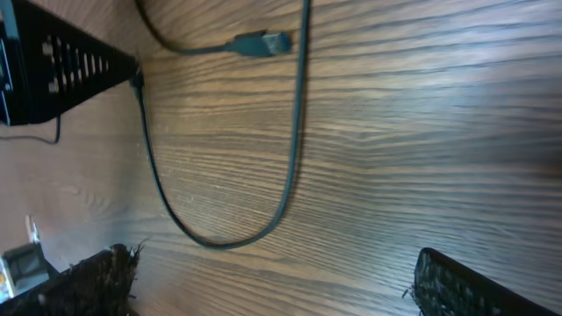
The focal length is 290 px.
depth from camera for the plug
about 17.5 cm

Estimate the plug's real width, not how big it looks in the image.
about 1.5 cm

